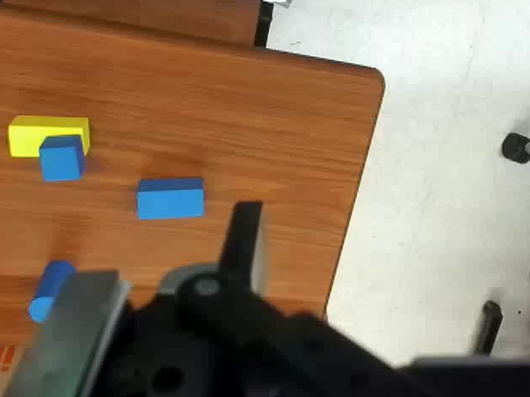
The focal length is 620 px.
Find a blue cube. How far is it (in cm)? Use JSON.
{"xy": [170, 196], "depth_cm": 56.5}
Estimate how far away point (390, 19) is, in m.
1.32
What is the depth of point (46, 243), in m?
0.59
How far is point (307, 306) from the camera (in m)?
0.67
